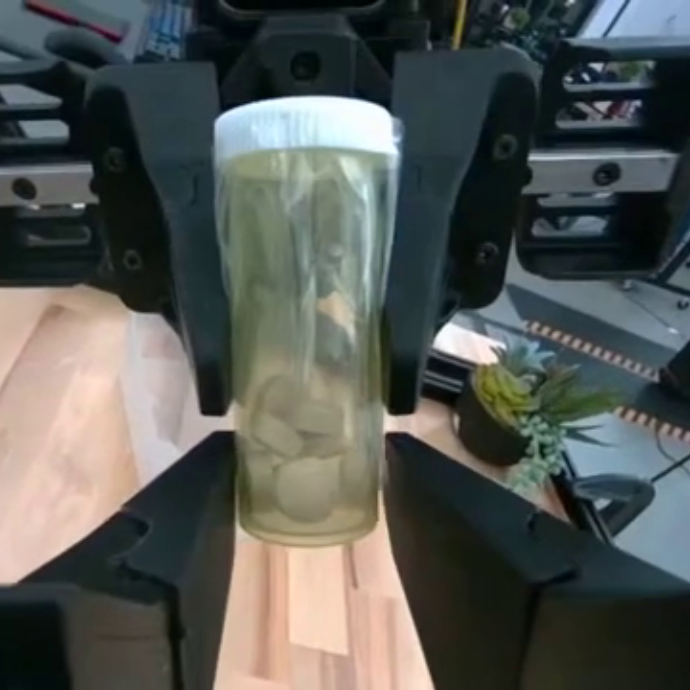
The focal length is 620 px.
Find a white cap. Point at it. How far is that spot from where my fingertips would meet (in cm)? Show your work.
Where the fingertips would meet: pixel (318, 455), depth ~ 10.9 cm
White cap: pixel (303, 121), depth ~ 9.0 cm
Forward = object depth - fingertip depth = 9.0 - 10.9 = -1.9 cm
Right of the fingertips ~ -0.4 cm
Down from the fingertips ~ -5.2 cm
Total distance = sqrt(forward**2 + right**2 + down**2) = sqrt((-1.9)**2 + (-0.4)**2 + (-5.2)**2) = 5.6 cm
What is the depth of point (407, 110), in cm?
12.5
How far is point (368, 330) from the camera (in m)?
0.095
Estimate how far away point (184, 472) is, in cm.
8.6
